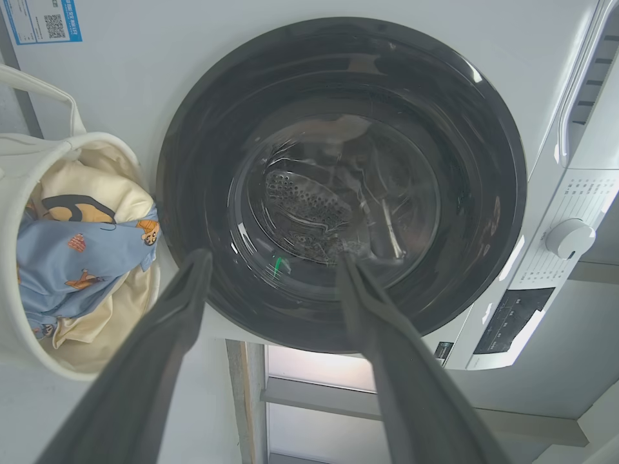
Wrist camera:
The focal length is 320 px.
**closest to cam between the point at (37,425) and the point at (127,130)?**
the point at (127,130)

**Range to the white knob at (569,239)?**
About 46.1 cm from the camera.

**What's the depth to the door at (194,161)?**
41.6 cm.

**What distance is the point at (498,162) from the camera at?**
The point at (498,162) sits about 38.8 cm away.

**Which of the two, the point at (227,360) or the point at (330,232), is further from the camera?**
The point at (227,360) is further away.

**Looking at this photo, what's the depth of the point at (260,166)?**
I'd estimate 46.8 cm.

